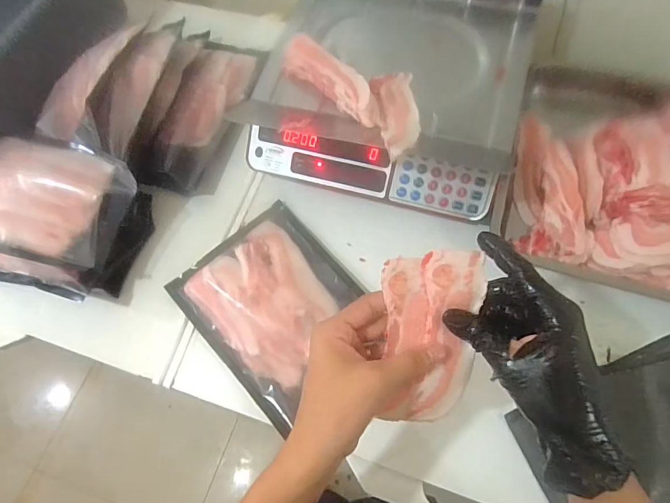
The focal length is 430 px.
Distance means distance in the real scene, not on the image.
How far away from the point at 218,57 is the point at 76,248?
0.387m

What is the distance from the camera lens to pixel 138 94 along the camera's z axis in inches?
24.96

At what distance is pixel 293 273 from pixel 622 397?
43.2 centimetres

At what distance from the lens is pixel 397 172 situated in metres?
0.578

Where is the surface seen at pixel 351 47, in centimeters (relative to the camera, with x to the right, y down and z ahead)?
(2.4, -29.2, 61.2)

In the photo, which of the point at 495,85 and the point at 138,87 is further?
the point at 138,87

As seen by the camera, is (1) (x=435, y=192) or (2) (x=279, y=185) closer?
(1) (x=435, y=192)

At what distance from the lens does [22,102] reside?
63.6 centimetres

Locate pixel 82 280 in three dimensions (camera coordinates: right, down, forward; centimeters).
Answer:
(-33.5, 3.8, 56.8)

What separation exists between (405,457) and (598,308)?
1.014ft

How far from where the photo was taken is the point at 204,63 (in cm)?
70.9

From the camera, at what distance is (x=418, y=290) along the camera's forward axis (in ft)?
1.179

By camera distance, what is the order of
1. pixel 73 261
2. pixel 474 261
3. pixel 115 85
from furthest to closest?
pixel 115 85 > pixel 73 261 > pixel 474 261

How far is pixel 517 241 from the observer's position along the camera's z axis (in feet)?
1.909

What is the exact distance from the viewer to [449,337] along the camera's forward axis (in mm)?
358

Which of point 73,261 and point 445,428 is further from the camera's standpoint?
point 73,261

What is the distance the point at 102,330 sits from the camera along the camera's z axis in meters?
0.592

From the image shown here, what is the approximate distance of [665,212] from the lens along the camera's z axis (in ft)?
1.680

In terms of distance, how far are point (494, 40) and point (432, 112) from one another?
0.154 m

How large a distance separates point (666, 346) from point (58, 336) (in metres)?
0.790

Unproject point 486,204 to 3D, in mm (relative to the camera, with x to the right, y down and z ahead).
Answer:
(196, -61, 553)

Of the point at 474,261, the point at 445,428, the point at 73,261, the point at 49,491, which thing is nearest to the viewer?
the point at 474,261

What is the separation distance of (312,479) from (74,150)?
22.74 inches
